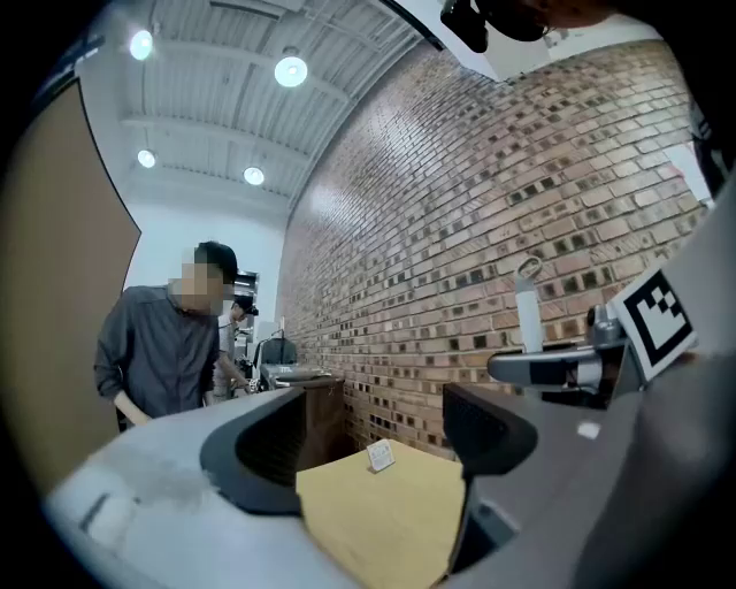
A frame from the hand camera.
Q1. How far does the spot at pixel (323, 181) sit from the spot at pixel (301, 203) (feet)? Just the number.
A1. 4.7

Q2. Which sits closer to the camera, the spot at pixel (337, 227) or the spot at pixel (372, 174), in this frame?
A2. spot at pixel (372, 174)

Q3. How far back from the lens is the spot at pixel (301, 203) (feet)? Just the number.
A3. 11.6

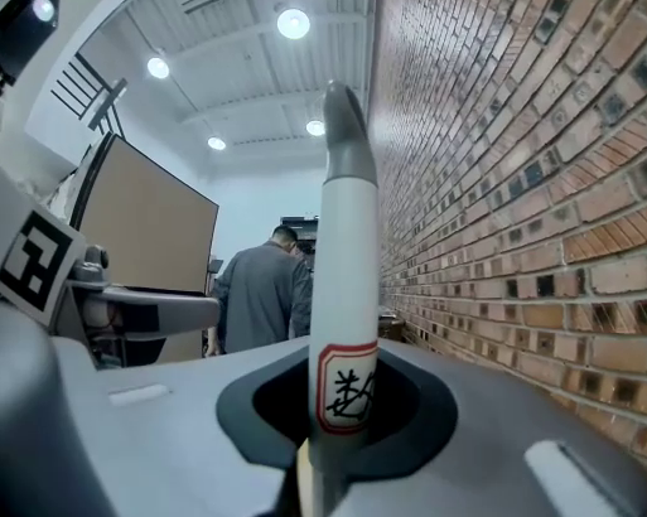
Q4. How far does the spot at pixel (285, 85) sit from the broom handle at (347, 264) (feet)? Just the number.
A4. 18.2

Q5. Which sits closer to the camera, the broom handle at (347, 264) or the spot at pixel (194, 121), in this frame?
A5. broom handle at (347, 264)

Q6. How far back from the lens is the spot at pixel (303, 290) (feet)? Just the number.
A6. 3.4

